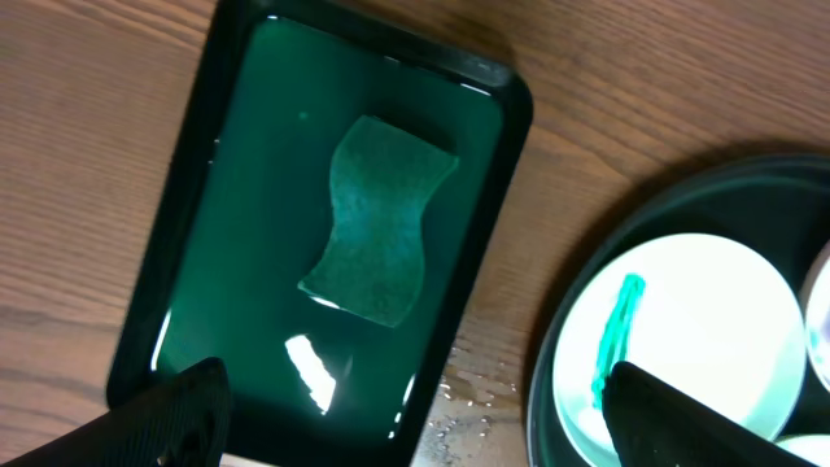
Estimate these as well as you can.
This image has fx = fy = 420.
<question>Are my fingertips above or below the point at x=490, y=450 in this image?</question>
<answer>above</answer>
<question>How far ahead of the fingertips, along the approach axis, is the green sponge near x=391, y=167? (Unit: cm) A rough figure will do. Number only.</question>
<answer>17</answer>
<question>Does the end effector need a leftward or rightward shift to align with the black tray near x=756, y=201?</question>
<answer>right</answer>
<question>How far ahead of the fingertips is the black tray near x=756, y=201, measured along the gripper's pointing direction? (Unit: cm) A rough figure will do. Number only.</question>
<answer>21</answer>
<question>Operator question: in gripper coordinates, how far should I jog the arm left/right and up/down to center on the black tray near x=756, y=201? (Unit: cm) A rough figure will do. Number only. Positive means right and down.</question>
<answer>[25, 4]</answer>
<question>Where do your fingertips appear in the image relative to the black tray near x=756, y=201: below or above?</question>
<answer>below</answer>
